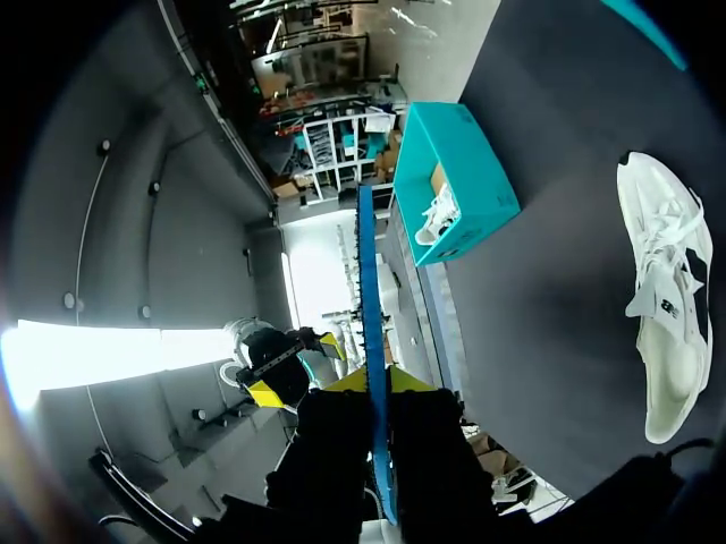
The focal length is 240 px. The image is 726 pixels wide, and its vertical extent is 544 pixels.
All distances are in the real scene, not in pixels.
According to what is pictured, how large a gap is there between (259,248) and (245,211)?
0.915 m

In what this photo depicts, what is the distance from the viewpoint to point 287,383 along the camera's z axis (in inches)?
12.11

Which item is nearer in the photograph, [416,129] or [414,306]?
[416,129]

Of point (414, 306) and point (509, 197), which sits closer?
point (509, 197)

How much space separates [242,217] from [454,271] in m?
5.048

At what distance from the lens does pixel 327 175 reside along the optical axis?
4287 mm

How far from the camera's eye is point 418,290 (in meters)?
1.352

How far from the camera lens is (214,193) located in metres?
3.310

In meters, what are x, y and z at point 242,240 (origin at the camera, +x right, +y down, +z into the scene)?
(-2.983, -0.820, 4.464)

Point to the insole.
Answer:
(368, 283)

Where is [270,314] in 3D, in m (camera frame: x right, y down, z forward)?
(-2.351, 0.757, 4.660)

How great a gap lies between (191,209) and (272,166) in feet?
4.764

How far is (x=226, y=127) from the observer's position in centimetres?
242.1

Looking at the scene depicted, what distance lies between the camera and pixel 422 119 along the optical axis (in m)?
0.403

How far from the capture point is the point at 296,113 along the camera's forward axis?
248.9cm

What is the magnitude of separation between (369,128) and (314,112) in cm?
88.4

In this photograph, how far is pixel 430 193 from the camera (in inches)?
30.38

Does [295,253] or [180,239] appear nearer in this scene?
[180,239]
